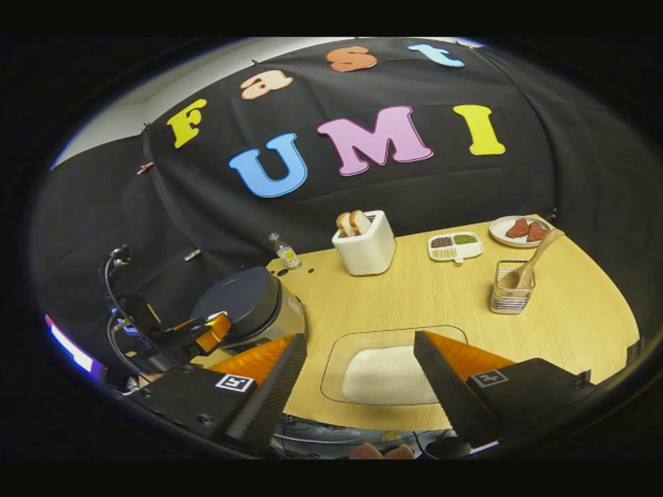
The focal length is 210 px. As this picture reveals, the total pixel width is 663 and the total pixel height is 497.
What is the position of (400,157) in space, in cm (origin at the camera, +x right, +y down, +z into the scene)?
(23.6, -38.2, 66.0)

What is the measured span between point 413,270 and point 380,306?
16.1 cm

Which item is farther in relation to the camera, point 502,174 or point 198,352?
point 502,174

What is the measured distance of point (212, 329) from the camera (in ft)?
0.94

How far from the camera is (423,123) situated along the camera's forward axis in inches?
21.50

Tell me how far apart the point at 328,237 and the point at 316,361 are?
0.65 m

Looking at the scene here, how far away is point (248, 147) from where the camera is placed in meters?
0.75

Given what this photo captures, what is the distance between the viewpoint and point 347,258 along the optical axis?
60.9cm

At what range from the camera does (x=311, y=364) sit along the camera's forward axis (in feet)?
1.30

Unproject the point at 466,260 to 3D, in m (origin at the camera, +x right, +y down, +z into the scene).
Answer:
(0.371, 0.031, 0.490)

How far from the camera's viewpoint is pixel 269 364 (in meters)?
0.10

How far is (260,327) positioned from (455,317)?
399mm

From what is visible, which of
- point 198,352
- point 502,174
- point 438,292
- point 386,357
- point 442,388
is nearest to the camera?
point 442,388

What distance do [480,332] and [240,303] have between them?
490 mm

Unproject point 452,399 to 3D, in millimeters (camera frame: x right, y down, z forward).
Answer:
(55, 81, 59)

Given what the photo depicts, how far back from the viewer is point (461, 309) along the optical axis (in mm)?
361

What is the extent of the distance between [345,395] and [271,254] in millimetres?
921

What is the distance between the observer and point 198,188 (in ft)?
2.64

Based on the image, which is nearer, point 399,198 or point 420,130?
point 420,130

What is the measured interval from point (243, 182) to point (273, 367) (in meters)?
0.96

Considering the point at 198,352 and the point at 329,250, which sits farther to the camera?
the point at 329,250

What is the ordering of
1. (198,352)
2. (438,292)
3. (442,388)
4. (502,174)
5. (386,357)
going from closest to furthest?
(442,388)
(198,352)
(386,357)
(438,292)
(502,174)

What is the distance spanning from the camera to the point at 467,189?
0.65 meters
